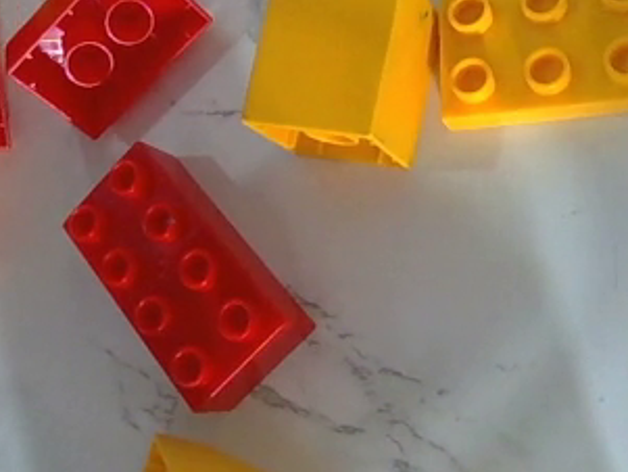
### Range to the spot at pixel <384, 232>?
7.9 inches

### What's the depth to the spot at pixel <203, 345>?
7.5 inches

### The spot at pixel <65, 76> or the spot at pixel <547, 268>: which one is nearer the camera?
The spot at pixel <547, 268>

